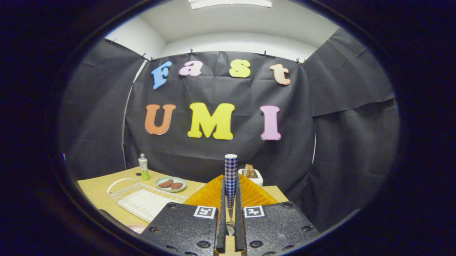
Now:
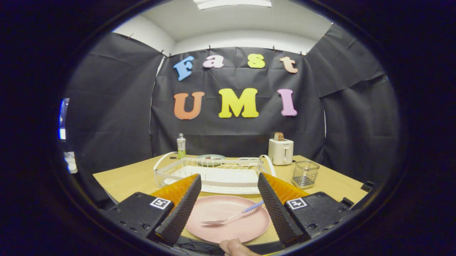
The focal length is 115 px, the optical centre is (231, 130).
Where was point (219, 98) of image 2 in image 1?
[189, 114]
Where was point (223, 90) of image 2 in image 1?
[195, 104]
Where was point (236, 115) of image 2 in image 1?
[207, 135]
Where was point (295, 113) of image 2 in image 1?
[278, 137]
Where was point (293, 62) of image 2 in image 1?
[285, 71]
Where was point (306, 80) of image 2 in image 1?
[299, 95]
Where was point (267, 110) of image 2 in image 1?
[244, 131]
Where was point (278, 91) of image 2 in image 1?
[261, 108]
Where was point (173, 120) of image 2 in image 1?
[143, 133]
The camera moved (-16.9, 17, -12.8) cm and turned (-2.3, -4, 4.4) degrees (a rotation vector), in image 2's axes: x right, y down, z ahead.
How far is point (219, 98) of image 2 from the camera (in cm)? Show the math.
In image 1: (189, 114)
Lens distortion: too large to triangulate
Depth by eye ≈ 98.3 cm
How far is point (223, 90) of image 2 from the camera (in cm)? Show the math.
In image 1: (195, 104)
Lens distortion: too large to triangulate
Depth by eye ≈ 98.3 cm
